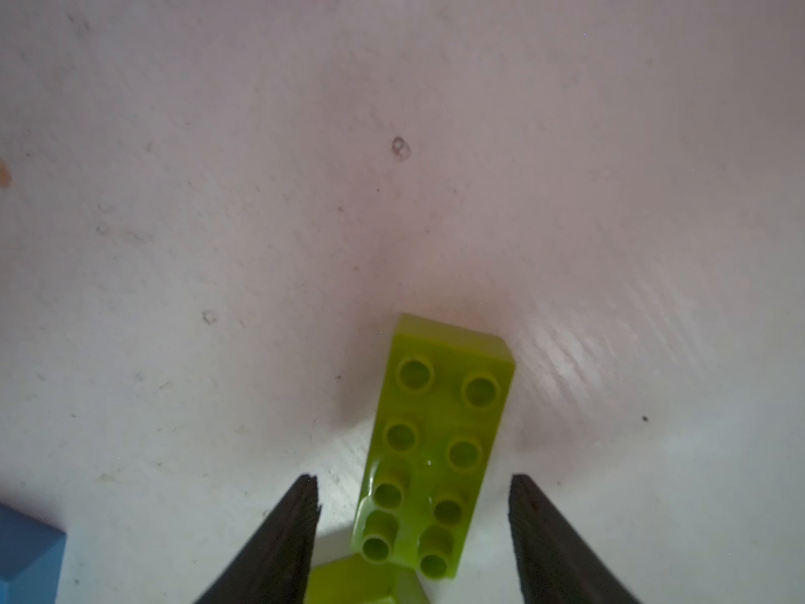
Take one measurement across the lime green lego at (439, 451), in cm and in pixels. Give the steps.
True size ≈ 3.0 cm
Edge pixels: (373, 435), (486, 463)
Size in pixels = √((486 − 373)² + (463 − 435)²) = 116 px
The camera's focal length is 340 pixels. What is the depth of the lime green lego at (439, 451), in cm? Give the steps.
Depth = focal length × true size / size in pixels = 340 × 3.0 / 116 = 8.8 cm
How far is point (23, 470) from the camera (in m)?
0.127
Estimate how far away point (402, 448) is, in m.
0.089
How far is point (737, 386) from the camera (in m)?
0.095
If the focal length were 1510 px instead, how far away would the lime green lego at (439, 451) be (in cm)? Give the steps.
Depth = focal length × true size / size in pixels = 1510 × 3.0 / 116 = 39.1 cm
